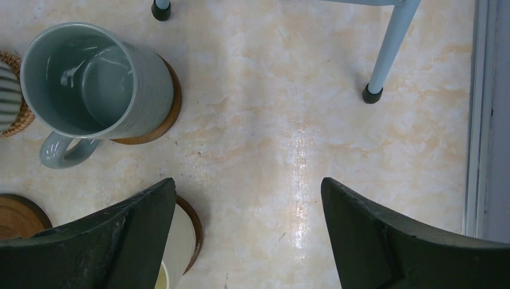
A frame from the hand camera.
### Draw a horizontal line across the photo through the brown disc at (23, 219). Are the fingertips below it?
No.

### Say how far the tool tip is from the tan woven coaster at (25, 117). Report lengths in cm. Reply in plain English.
Measured from the fingertips, the tan woven coaster at (25, 117) is 29.9 cm away.

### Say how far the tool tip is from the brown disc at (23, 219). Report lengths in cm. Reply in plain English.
Measured from the fingertips, the brown disc at (23, 219) is 30.7 cm away.

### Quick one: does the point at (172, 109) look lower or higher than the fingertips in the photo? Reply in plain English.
The point at (172, 109) is higher in the photo.

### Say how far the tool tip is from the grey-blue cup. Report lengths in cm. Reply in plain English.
Measured from the fingertips, the grey-blue cup is 22.7 cm away.

